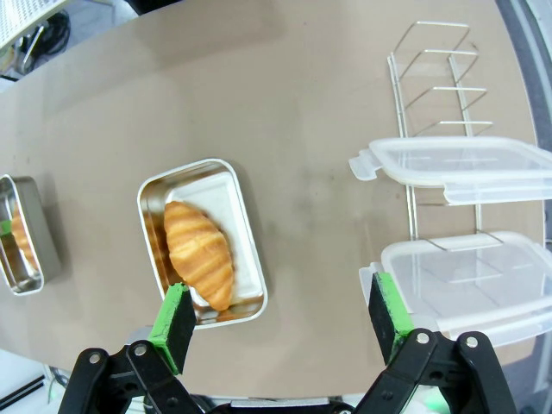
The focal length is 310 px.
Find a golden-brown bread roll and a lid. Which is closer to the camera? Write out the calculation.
Golden-brown bread roll: pixel (200, 256), depth ≈ 34.6 cm
Lid: pixel (484, 176), depth ≈ 19.4 cm
Comparison: 19.4 < 34.6
Closer: lid
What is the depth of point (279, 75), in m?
0.369
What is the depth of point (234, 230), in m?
0.387
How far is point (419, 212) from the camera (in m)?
0.352
